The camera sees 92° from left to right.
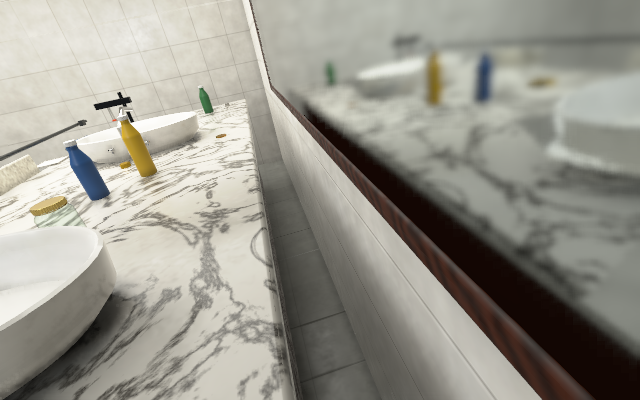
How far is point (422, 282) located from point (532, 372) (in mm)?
223

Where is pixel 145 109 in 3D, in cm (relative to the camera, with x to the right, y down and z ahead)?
(-193.2, -100.2, 343.2)

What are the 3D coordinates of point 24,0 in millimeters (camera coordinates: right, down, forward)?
(-2705, -1826, 2838)

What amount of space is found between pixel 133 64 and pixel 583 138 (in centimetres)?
395.5

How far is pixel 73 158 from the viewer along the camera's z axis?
3.681ft

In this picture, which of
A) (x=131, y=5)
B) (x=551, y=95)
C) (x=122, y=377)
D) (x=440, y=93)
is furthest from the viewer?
(x=131, y=5)

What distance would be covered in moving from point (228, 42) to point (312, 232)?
2.365m

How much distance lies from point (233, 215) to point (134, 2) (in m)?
3.310

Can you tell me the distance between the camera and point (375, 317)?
3.011ft

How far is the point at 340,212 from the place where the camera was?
1012 millimetres

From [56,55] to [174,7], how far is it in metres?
1.247

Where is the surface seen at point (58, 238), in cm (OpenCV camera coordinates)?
(-58.8, 8.7, 69.8)

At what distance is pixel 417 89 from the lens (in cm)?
32.9

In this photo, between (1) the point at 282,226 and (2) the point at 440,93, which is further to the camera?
(1) the point at 282,226

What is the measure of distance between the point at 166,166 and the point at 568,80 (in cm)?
152.2

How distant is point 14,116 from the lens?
10.447ft

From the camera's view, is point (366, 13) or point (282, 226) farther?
point (282, 226)

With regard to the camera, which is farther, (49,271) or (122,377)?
(49,271)

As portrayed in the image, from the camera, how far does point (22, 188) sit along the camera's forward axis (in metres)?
1.560

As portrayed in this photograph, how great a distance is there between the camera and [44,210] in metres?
0.832

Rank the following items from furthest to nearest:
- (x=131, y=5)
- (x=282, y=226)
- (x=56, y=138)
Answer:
1. (x=56, y=138)
2. (x=131, y=5)
3. (x=282, y=226)

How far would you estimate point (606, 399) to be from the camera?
0.204 metres

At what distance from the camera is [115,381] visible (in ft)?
1.531
